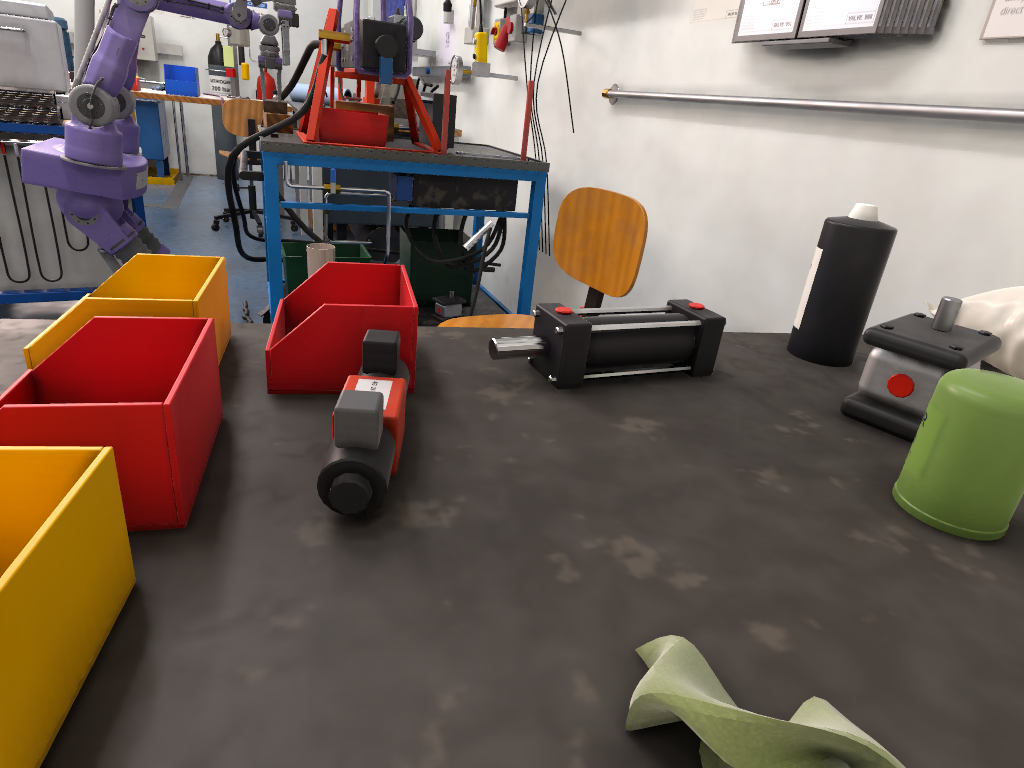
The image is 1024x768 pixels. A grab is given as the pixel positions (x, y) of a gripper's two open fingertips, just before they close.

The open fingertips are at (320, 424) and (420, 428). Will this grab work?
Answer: Yes

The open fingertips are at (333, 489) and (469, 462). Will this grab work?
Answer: No

